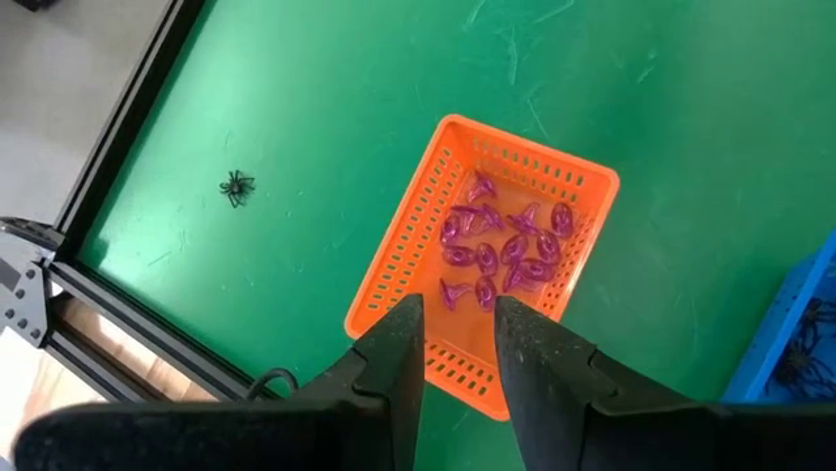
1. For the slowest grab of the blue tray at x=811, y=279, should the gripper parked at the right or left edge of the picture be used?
left
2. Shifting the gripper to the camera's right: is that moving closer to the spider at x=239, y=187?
no
